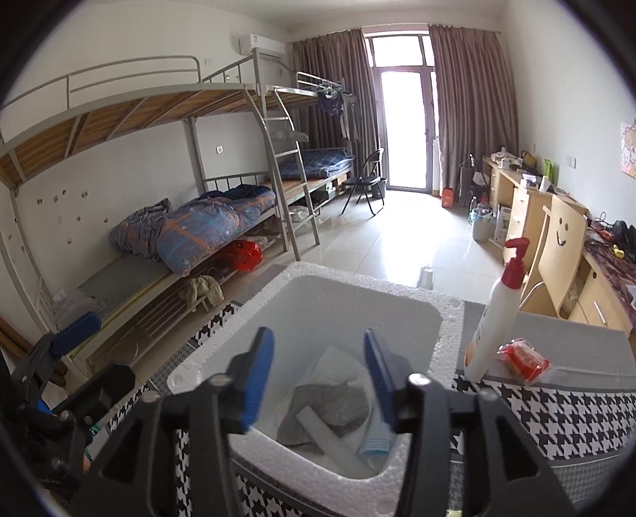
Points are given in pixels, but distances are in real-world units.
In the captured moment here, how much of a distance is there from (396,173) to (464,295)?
2.594 metres

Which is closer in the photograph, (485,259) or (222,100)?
(222,100)

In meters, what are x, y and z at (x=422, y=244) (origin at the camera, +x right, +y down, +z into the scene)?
(0.964, -0.249, 2.116)

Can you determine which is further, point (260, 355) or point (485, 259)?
point (485, 259)

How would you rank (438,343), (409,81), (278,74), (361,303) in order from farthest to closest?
(278,74)
(409,81)
(361,303)
(438,343)

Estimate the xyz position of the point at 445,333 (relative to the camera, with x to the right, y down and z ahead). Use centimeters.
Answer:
(9.0, 4.4, 15.3)

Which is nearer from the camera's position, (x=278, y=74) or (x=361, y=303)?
(x=361, y=303)

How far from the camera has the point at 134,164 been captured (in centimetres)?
153.0

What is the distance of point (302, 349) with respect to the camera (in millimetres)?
264

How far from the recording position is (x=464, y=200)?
8.627 ft

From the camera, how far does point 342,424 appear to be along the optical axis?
0.195 m

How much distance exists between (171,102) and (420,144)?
323.2cm

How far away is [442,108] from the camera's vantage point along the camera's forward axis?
8.045ft

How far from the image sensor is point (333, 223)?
2.687 meters

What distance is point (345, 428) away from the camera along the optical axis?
7.62 inches

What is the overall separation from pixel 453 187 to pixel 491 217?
3.879 ft

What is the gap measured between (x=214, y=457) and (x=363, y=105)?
379.8 centimetres

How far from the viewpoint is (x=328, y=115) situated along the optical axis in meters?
3.197

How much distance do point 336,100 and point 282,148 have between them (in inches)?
45.42

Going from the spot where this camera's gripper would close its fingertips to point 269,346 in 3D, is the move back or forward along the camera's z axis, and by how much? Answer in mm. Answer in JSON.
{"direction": "back", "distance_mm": 24}

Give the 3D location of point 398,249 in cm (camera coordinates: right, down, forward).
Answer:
(70.8, -18.8, 207.9)

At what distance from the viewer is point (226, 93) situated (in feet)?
4.410

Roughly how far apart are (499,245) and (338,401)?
2.475 m

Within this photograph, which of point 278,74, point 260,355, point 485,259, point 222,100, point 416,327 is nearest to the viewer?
point 260,355

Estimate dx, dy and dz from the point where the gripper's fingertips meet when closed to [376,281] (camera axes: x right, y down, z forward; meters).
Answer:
(0.050, -0.027, 0.082)

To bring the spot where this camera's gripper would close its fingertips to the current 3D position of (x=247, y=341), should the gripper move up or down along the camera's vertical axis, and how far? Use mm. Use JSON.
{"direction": "down", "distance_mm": 22}

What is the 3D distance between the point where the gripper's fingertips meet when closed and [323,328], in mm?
128
